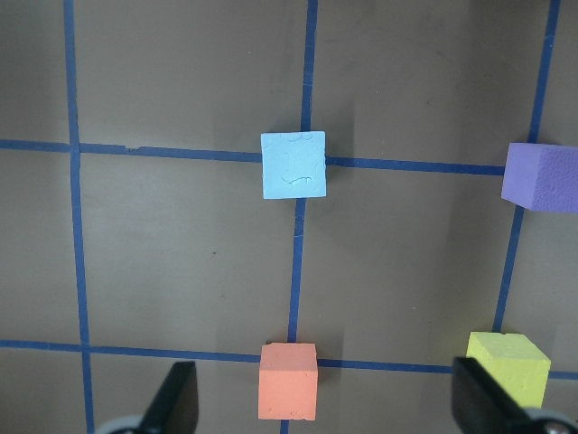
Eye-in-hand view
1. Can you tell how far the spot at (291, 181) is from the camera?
392 mm
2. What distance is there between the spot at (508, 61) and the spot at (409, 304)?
275 mm
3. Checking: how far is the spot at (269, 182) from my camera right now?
391 mm
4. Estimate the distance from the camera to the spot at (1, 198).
461 mm
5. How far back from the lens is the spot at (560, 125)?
433 mm
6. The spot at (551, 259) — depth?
466 mm
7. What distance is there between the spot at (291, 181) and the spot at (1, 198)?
327 mm
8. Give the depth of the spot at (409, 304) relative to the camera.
481 mm
